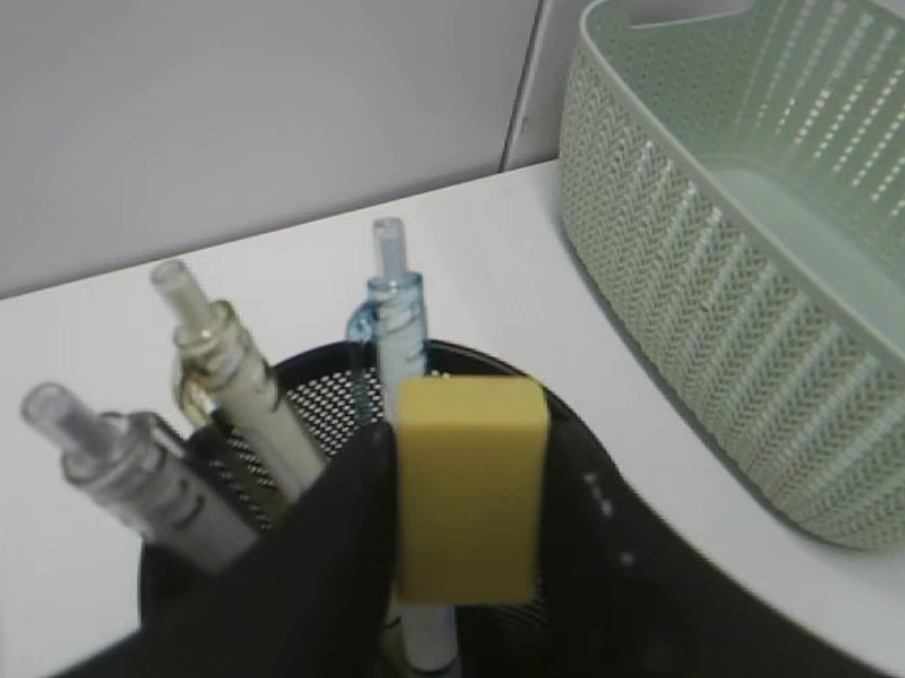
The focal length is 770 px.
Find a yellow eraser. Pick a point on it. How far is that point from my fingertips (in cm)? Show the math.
Where the fingertips would meet: at (464, 476), depth ~ 12.0 cm
Yellow eraser: at (472, 432), depth ~ 10.4 cm
Forward = object depth - fingertip depth = 10.4 - 12.0 = -1.6 cm
Right of the fingertips ~ 0.1 cm
Down from the fingertips ~ -1.0 cm
Total distance = sqrt(forward**2 + right**2 + down**2) = sqrt((-1.6)**2 + 0.1**2 + (-1.0)**2) = 1.9 cm
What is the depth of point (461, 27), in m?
0.29
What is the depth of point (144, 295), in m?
0.28
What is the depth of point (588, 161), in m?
0.28
